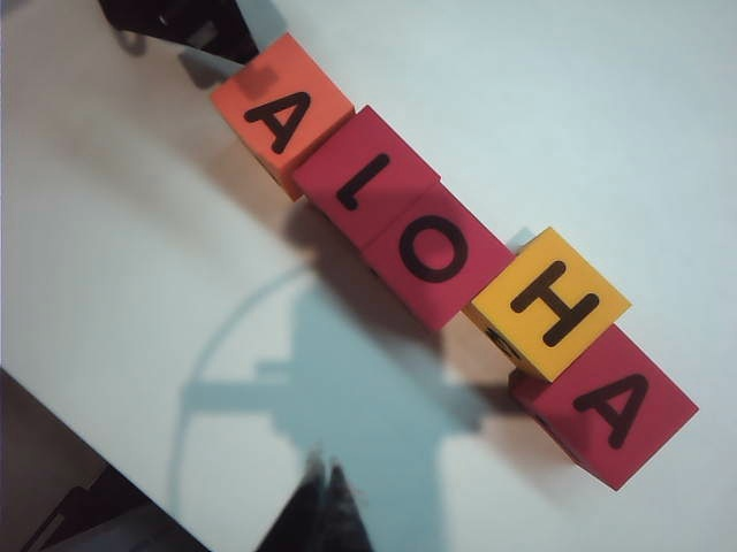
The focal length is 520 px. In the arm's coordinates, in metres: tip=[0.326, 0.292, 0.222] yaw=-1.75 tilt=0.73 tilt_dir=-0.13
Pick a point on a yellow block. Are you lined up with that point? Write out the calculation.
Yellow block: at (548, 305)
Spot straight below the gripper: (374, 406)
Offset right in the image: about 0.078 m
Offset up in the image: about 0.050 m
Image right, in the arm's axes = (cos(yaw), sin(yaw)) = (cos(-1.75), sin(-1.75)) = (-0.178, -0.984)
Image up, in the arm's axes = (-sin(yaw), cos(yaw)) = (0.984, -0.178)
Move = offset right * image right + offset up * image up = 0.078 * (-0.178, -0.984) + 0.050 * (0.984, -0.178) = (0.035, -0.086) m
New position = tip + move = (0.326, 0.292) + (0.035, -0.086) = (0.361, 0.206) m
Length of the move = sqrt(0.035^2 + (-0.086)^2) = 0.093 m
Lined up (within 0.02 m)? 0.093 >= 0.02, so no
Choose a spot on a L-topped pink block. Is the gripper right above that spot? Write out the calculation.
L-topped pink block: at (364, 177)
Spot straight below the gripper: (374, 406)
Offset right in the image: about -0.004 m
Offset up in the image: about 0.107 m
Image right, in the arm's axes = (cos(yaw), sin(yaw)) = (cos(-1.75), sin(-1.75)) = (-0.178, -0.984)
Image up, in the arm's axes = (-sin(yaw), cos(yaw)) = (0.984, -0.178)
Move = offset right * image right + offset up * image up = -0.004 * (-0.178, -0.984) + 0.107 * (0.984, -0.178) = (0.106, -0.015) m
New position = tip + move = (0.326, 0.292) + (0.106, -0.015) = (0.432, 0.277) m
Length of the move = sqrt(0.106^2 + (-0.015)^2) = 0.107 m
Lined up (within 0.02 m)? 0.107 >= 0.02, so no
